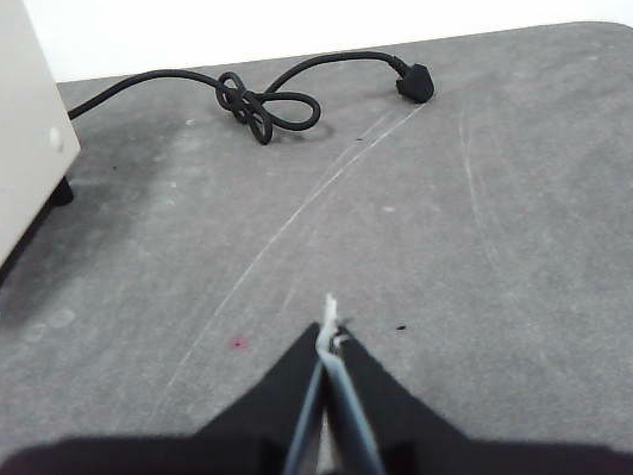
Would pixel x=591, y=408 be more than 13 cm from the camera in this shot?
Yes.
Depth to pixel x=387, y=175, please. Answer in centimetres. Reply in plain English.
Close to 42.8 cm.
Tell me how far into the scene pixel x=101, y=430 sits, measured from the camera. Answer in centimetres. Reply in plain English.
The depth is 25.6 cm.
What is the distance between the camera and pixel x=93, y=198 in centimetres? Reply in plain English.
Around 44.7 cm.
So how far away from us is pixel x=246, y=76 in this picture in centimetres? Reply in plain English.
67.0 cm, roughly.
